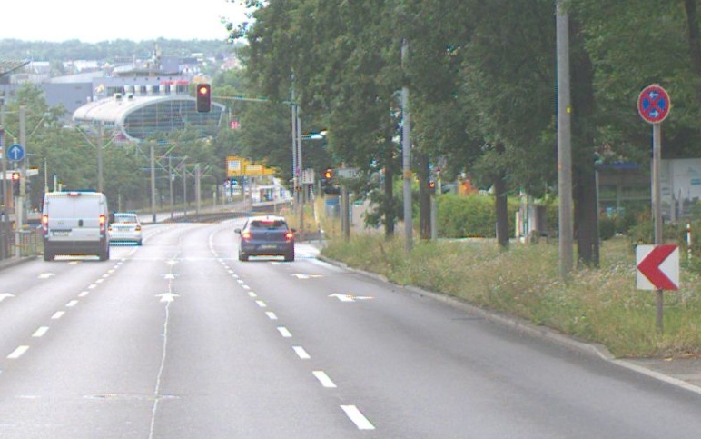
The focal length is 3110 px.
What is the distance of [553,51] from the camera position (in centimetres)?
4787

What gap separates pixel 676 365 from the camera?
32404 mm

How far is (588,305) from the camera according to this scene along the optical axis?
39.9 metres

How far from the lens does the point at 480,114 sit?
191 ft

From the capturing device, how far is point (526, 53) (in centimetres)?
4729

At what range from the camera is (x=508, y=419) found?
24746mm

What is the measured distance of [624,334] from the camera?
117ft
